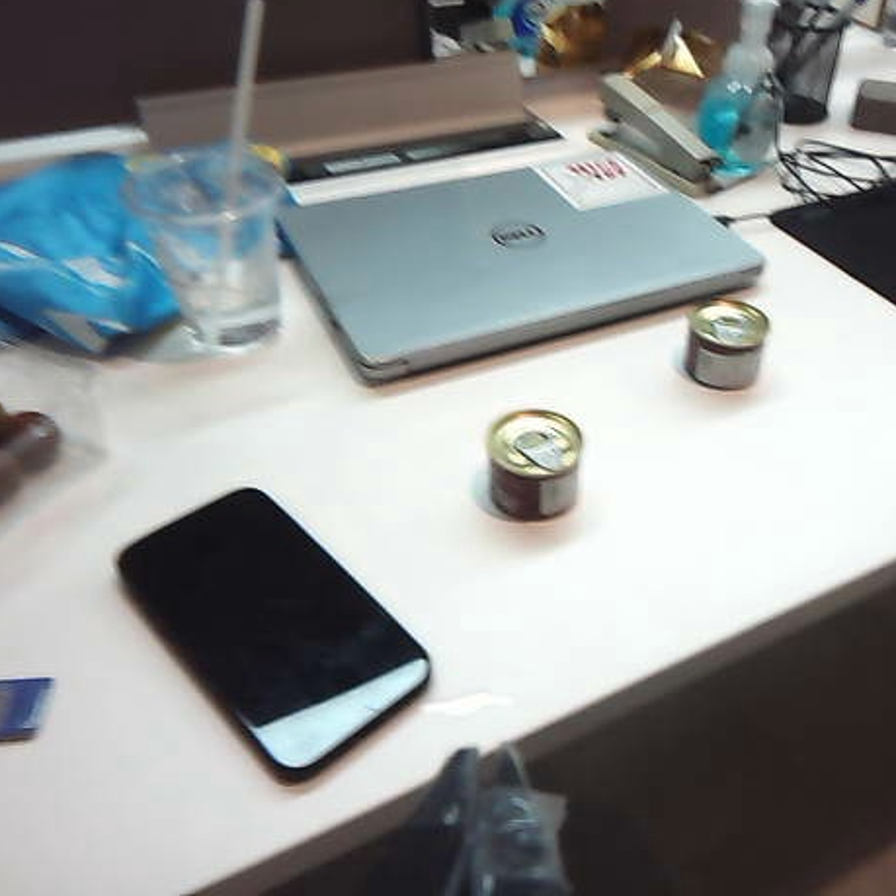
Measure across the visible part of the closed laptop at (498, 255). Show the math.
Real size ≈ 32.7 cm
Endpoints: (311, 293), (709, 214)
Size in the image = √((709 - 311)² + (293 - 214)²) = 406 px
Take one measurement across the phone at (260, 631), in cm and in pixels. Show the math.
Real size ≈ 8.2 cm
Endpoints: (200, 682), (341, 564)
Size in the image = √((341 - 200)² + (682 - 564)²) = 184 px
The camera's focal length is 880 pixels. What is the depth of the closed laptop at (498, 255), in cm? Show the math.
Distance from the camera = focal length · real size / size in the image = 880 · 32.7 / 406 = 70.9 cm
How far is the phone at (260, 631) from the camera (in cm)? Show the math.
Distance from the camera = focal length · real size / size in the image = 880 · 8.2 / 184 = 39.2 cm
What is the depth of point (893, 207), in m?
0.807
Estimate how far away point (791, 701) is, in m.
1.267
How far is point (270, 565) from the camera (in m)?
0.445
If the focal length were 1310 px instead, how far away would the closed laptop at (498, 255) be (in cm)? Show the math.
Distance from the camera = focal length · real size / size in the image = 1310 · 32.7 / 406 = 105.5 cm
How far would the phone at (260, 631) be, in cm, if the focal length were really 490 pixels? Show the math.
Distance from the camera = focal length · real size / size in the image = 490 · 8.2 / 184 = 21.8 cm
